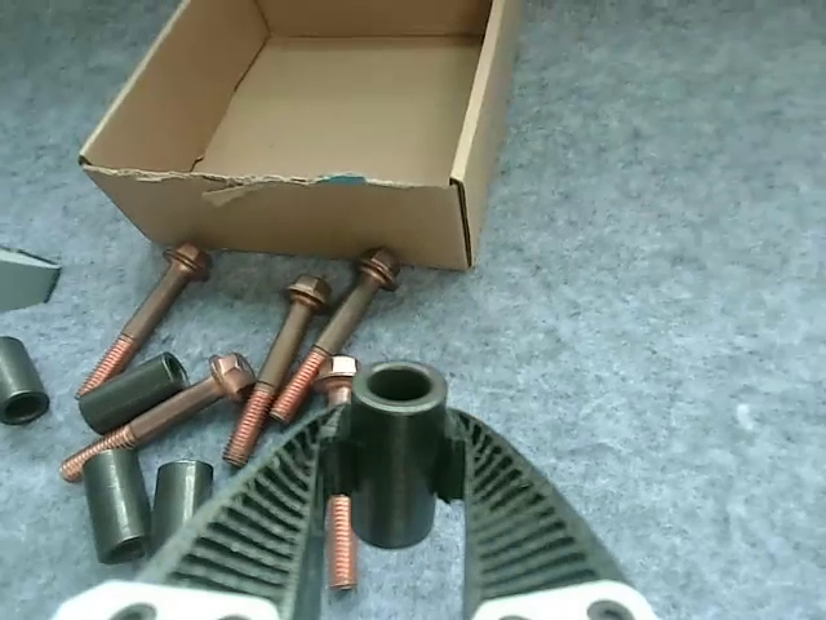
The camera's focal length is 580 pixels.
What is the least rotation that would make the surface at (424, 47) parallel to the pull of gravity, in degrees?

89°

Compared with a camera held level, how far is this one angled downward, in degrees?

57°

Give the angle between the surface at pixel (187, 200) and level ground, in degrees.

86°

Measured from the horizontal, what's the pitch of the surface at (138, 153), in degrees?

90°

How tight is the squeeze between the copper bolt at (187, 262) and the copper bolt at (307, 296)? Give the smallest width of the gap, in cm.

4.3 centimetres

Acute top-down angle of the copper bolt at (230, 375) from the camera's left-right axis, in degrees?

30°

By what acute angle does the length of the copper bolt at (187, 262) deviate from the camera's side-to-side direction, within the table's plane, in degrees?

56°

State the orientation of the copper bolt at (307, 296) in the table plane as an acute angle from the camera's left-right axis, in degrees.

70°

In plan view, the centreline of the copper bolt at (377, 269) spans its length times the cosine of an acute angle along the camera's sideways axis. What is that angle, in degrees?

52°

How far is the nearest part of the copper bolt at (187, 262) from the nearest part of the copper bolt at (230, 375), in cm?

2.5 centimetres

